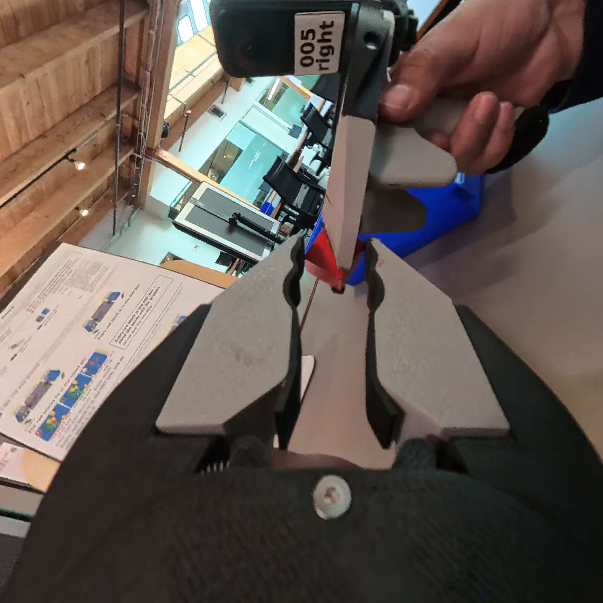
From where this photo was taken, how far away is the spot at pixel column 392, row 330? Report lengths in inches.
3.3 in
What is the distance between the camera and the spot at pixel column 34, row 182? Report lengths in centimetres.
455.8 cm
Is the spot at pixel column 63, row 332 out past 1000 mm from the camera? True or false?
False
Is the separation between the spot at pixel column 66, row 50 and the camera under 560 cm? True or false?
True
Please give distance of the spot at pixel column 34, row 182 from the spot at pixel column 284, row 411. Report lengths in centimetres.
588.5 cm
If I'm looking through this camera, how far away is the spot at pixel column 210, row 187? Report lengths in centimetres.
116.4 cm
